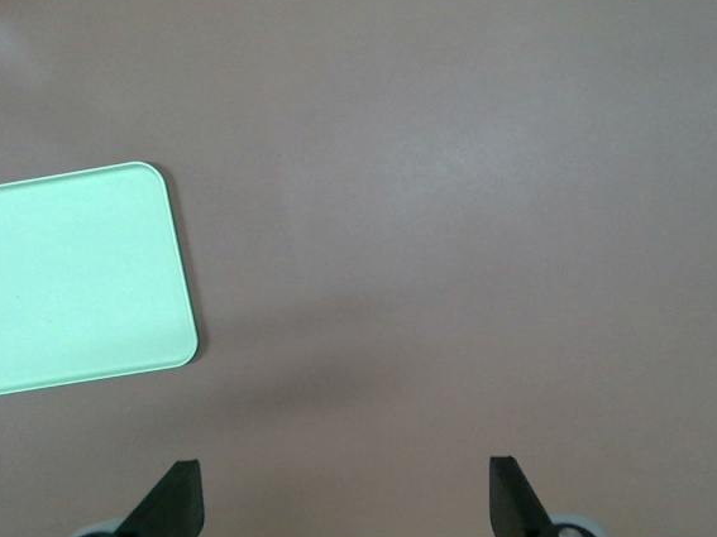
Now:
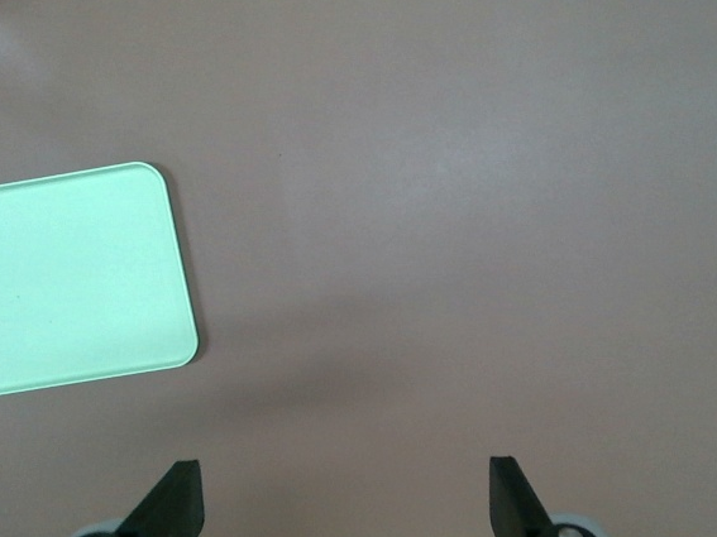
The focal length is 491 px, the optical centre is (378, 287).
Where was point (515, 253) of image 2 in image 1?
[515, 252]
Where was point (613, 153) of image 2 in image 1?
[614, 152]
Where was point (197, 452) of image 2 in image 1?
[197, 452]
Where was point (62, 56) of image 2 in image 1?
[62, 55]
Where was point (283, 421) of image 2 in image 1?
[283, 421]
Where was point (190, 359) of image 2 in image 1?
[189, 359]
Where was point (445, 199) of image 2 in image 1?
[445, 198]
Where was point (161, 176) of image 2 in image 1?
[160, 176]
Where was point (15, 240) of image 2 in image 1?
[15, 240]
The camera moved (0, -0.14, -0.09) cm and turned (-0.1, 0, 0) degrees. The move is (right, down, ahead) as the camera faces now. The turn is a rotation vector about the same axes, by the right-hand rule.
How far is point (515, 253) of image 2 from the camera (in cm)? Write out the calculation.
Same point in image 1: (515, 252)
Lens distortion: small
With the camera's turn undone = (515, 252) rotated by (0.1, 0, 0) degrees = (515, 251)
Parallax in y = 251 - 253 = -2 px, too small to triangulate
Estimated depth ~ 61.9 cm
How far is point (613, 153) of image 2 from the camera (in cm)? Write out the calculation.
Same point in image 1: (614, 152)
Lens distortion: small
With the camera's turn undone = (614, 152) rotated by (0.1, 0, 0) degrees = (614, 151)
Parallax in y = 151 - 153 = -2 px, too small to triangulate
Estimated depth ~ 60.1 cm
